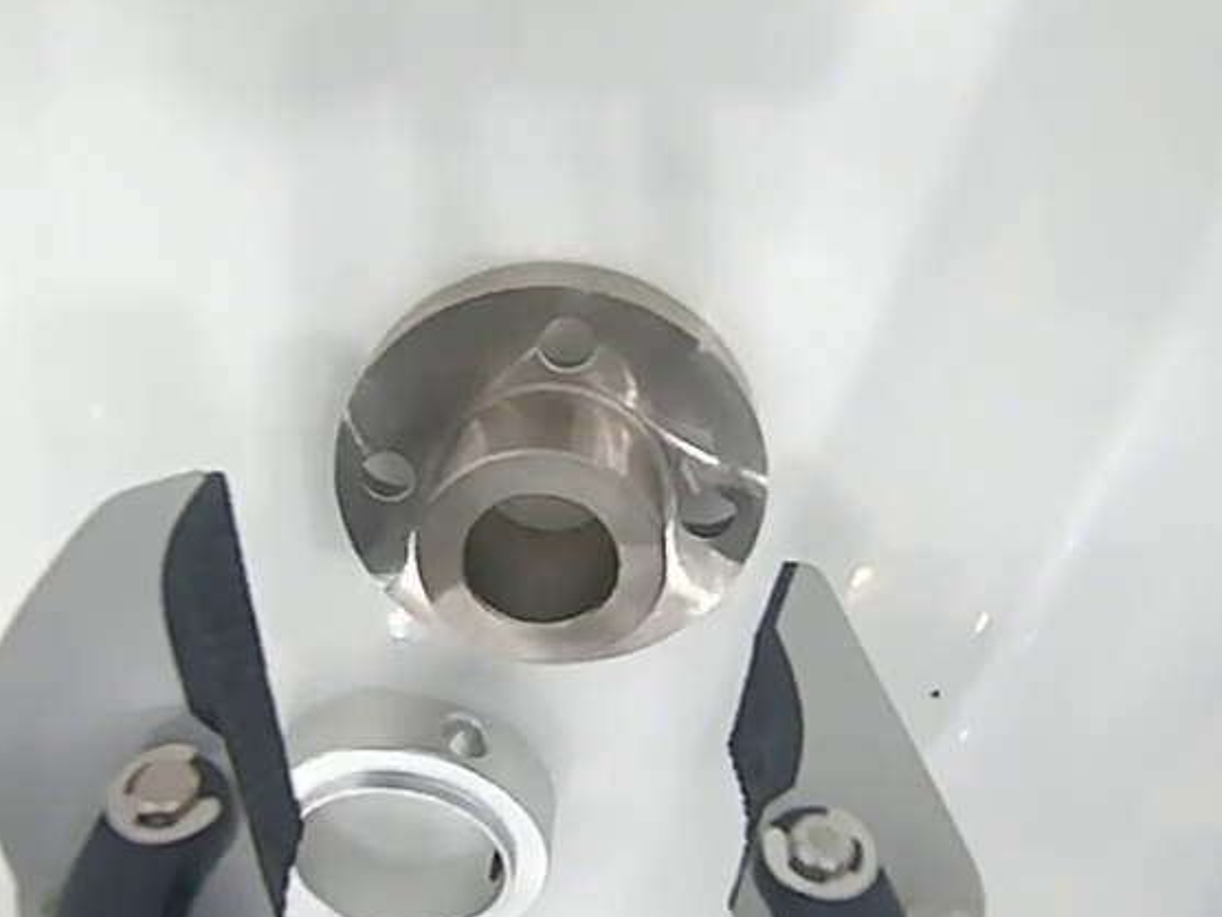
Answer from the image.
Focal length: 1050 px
The span of the steel flanged hub from edge to edge is 5 cm.
